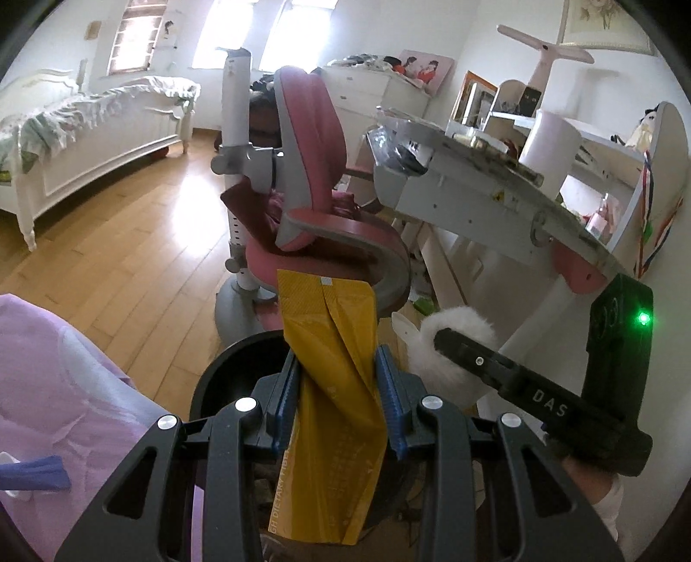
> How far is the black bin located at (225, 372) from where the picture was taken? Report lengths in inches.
Maybe 12 inches.
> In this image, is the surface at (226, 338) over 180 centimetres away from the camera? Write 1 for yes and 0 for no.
0
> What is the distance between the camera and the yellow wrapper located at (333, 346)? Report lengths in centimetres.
Somewhere near 11 centimetres.
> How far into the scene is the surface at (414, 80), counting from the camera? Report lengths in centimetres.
Roughly 166 centimetres from the viewpoint.
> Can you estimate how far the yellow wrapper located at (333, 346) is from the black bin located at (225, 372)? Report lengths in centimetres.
I'd say 25 centimetres.
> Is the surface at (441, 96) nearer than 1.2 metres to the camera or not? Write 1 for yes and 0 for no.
0
